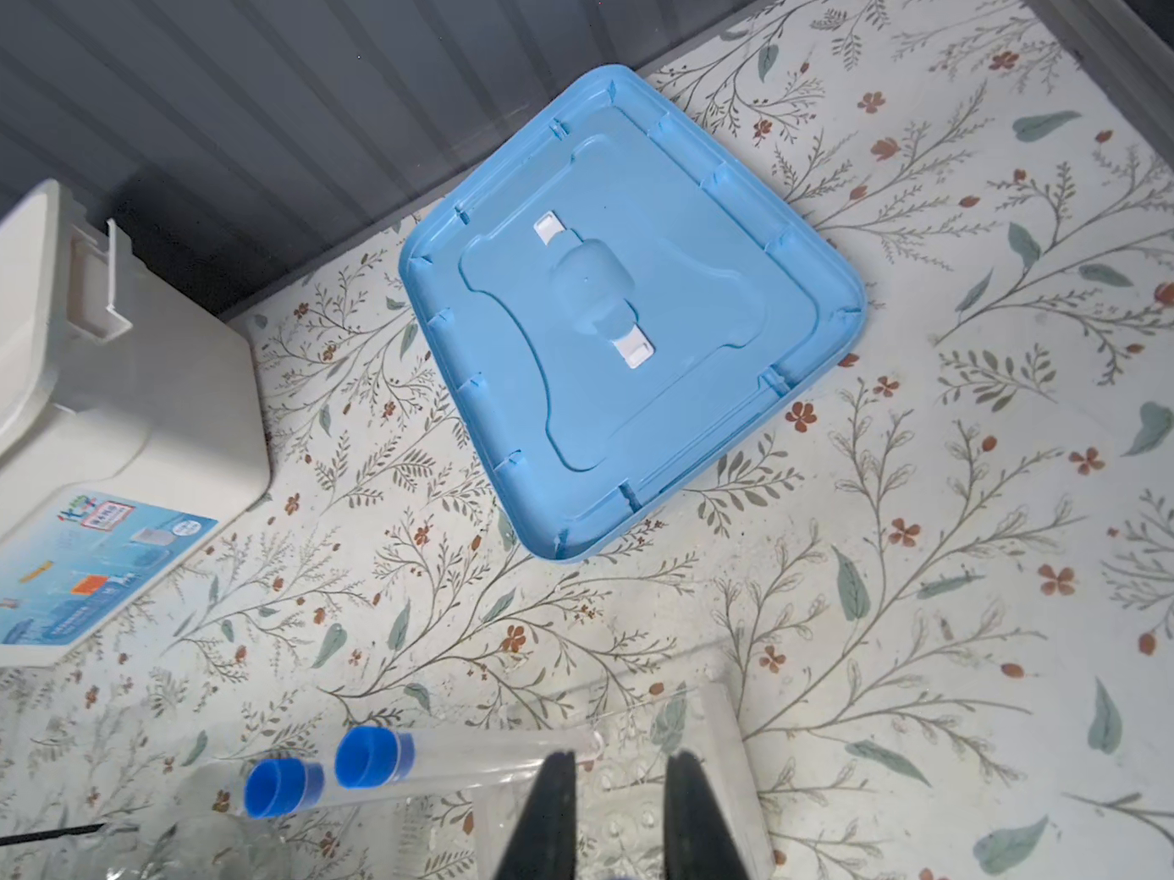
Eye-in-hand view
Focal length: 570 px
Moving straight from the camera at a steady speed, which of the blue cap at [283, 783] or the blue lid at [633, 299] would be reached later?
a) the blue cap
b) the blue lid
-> b
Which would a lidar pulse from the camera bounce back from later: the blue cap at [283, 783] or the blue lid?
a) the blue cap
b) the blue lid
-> b
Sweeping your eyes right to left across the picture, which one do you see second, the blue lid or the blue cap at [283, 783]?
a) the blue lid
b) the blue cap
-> b
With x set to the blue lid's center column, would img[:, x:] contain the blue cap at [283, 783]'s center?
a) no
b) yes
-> a
